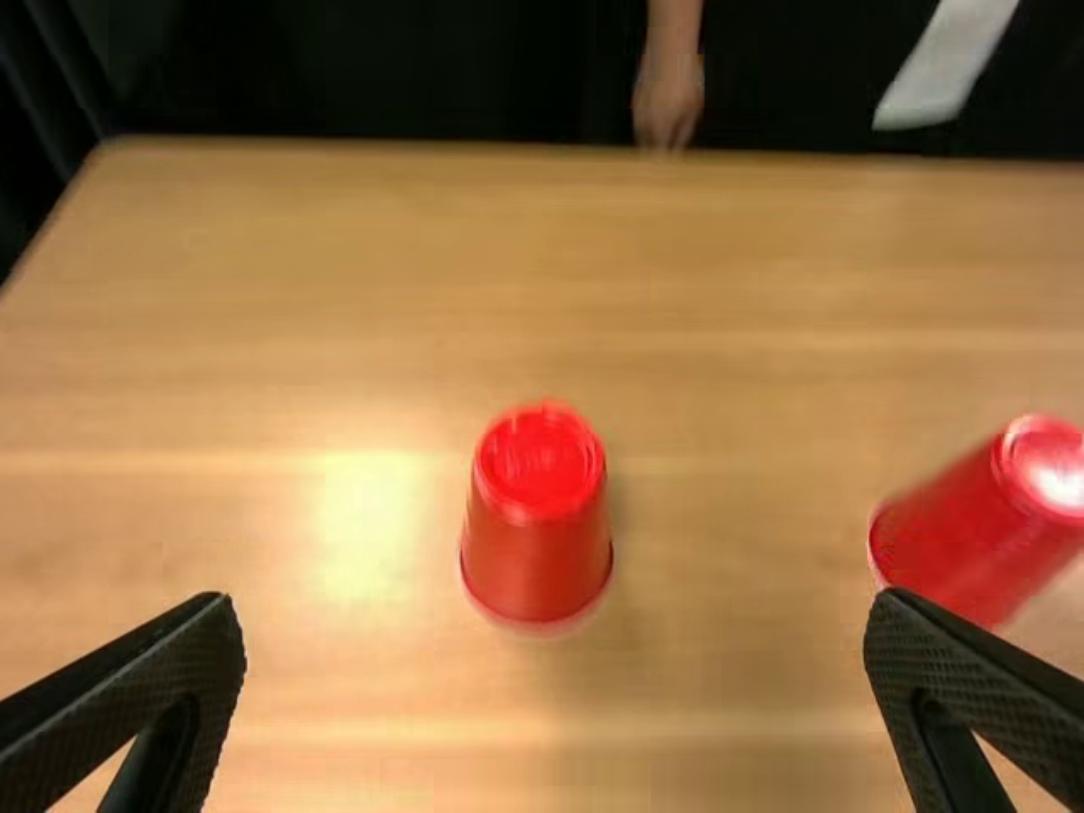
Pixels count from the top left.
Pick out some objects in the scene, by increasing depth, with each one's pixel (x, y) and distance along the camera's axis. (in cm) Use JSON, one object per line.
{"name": "red plastic cup", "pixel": [536, 544], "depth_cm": 31.5}
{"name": "red plastic cup", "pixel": [979, 539], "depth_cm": 34.2}

